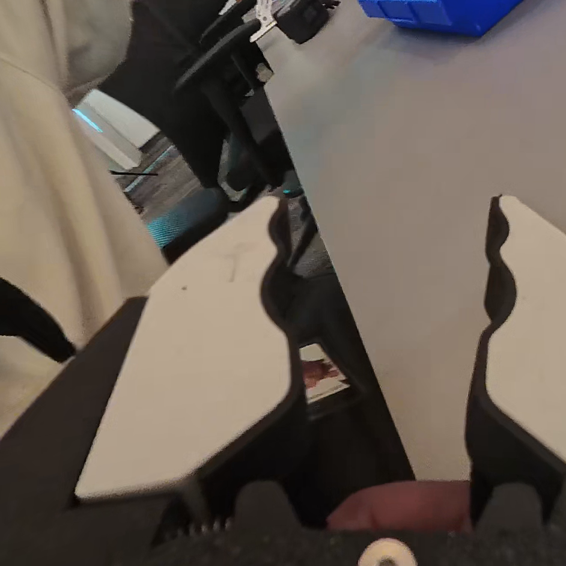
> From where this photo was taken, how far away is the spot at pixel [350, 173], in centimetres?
About 36.9 cm from the camera.
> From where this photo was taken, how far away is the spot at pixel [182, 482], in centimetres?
About 6.8 cm from the camera.
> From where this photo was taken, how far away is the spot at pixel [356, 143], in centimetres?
About 39.9 cm from the camera.
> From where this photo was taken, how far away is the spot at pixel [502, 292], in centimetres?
About 9.3 cm from the camera.
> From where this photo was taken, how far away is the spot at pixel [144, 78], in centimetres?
About 117.3 cm from the camera.
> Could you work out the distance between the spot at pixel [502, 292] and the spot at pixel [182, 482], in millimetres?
It's about 67 mm.
